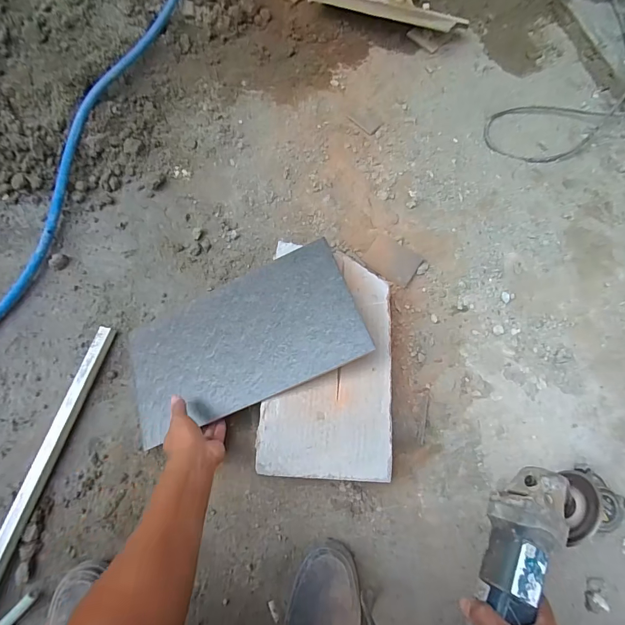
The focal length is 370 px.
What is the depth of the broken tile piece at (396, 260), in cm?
71.0
